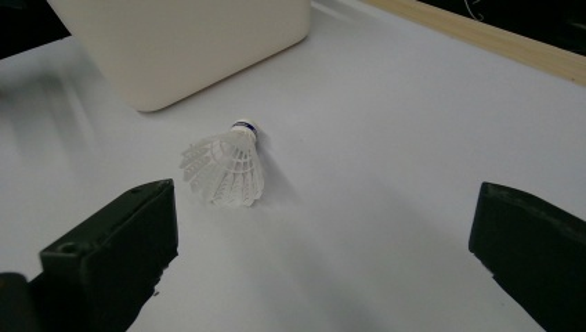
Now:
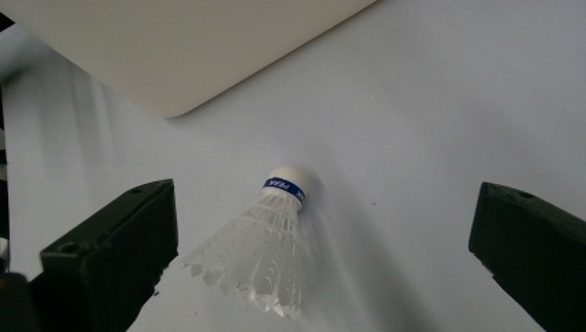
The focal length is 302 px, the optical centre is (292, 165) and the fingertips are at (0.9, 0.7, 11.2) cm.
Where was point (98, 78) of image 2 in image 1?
[103, 66]
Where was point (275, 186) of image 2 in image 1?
[239, 125]
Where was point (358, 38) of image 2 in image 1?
[285, 64]
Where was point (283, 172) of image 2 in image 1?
[245, 120]
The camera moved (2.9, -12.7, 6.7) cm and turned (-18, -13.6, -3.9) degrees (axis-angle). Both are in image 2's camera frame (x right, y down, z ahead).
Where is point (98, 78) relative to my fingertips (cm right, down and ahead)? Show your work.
Match in image 1: (103, 66)
Lens distortion: small
Without the rotation = (103, 66) rotated by (18, 13.6, 3.9) degrees = (180, -47)
Disparity in y = -47 - 78 = -125 px
Pixels from centre = -47 - 165 = -212 px
Depth = (focal length * move down - pixels from centre * move ahead) / disparity = (302 * (-12.7) - (-212) * 6.7) / (-125) = (-3835.4 - (-1420.4)) / (-125) = -2415 / (-125) = 19.3 cm
Right of the camera ≈ -12.5 cm
Down from the camera ≈ -5.7 cm
From the fingertips = (right, down, depth) - fingertips = (-12.5, -5.7, 19.3) - (0.9, 0.7, 11.2) = (-13.4, -6.4, 8.1) cm
Between the fingers? no
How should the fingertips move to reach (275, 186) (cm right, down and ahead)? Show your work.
Match in image 1: (239, 125)
Lens distortion: small
Without the rotation = (239, 125) rotated by (18, 13.6, 3.9) degrees = (317, 20)
Disparity in y = 20 - 186 = -166 px
Pixels from centre = 20 - 165 = -145 px
Depth = (focal length * move down - pixels from centre * move ahead) / disparity = (302 * (-12.7) - (-145) * 6.7) / (-166) = (-3835.4 - (-971.5)) / (-166) = -2863.9 / (-166) = 17.3 cm
Right of the camera = (x - centre x) * depth / focal length = (275 - 292) * 17.3 / 302 = -1.0 cm
Down from the camera = (y - centre y) * depth / focal length = (186 - 165) * 17.3 / 302 = 1.2 cm
From the fingertips = (right, down, depth) - fingertips = (-1.0, 1.2, 17.3) - (0.9, 0.7, 11.2) = (-1.9, 0.5, 6.1) cm
Between the fingers? no
